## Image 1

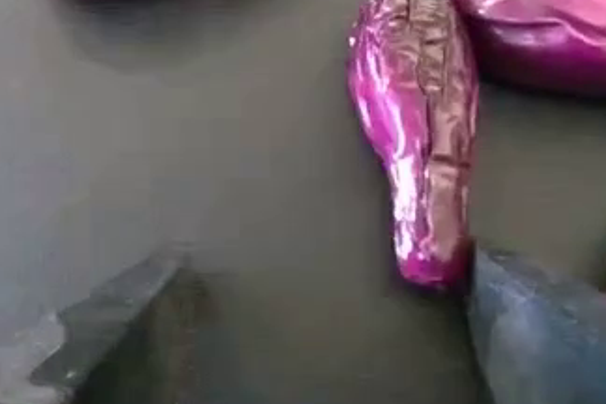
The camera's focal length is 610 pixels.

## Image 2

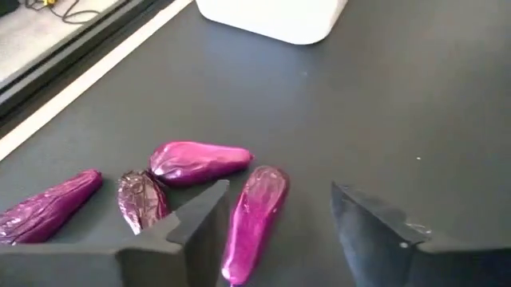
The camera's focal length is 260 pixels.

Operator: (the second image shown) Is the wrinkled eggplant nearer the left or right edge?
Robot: left
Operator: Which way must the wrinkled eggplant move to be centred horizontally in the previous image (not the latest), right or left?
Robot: left
